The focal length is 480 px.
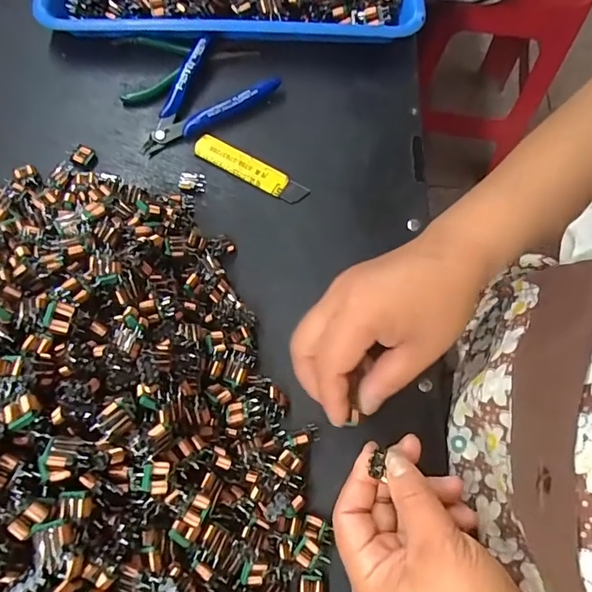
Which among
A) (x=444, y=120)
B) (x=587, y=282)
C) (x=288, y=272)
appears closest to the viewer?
(x=587, y=282)

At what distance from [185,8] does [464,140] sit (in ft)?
2.680

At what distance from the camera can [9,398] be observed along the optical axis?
0.227 meters

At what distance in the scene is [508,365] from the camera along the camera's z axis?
0.247 m

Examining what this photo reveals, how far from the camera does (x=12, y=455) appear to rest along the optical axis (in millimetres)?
222

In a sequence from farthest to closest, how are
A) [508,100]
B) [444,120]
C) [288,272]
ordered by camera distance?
[508,100], [444,120], [288,272]

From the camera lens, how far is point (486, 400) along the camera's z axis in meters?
0.254

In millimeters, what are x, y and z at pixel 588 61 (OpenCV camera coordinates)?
(714, -573, 1174)

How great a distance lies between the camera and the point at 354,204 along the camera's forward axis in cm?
37.6

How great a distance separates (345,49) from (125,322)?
1.036 ft

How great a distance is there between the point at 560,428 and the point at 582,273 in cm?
7.7

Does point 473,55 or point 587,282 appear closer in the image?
point 587,282

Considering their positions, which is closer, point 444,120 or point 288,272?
point 288,272

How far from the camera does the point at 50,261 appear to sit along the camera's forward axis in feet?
0.923

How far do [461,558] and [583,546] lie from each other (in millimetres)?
56

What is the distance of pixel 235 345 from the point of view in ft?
1.054

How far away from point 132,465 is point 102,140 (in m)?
0.268

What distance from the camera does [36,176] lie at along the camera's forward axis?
1.213 feet

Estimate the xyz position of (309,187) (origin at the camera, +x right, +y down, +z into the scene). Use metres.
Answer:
(0.010, -0.085, 0.379)

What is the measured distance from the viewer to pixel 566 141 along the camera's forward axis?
0.286m

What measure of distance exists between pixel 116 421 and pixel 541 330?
217 mm

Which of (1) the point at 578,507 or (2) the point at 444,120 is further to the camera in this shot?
(2) the point at 444,120

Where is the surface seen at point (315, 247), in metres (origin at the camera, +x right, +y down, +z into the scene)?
(0.015, -0.037, 0.366)
